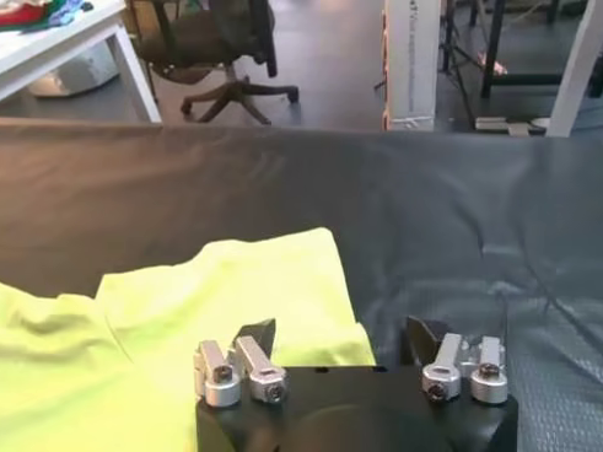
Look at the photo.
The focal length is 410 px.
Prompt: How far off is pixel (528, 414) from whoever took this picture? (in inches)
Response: It's about 7.3 inches away.

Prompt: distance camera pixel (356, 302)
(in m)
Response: Close to 0.248 meters.

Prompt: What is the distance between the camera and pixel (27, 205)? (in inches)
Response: That's 14.8 inches.

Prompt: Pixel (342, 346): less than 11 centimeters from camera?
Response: nope

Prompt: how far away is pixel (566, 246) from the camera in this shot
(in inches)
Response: It's about 10.0 inches away.

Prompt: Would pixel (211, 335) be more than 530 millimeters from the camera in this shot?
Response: nope

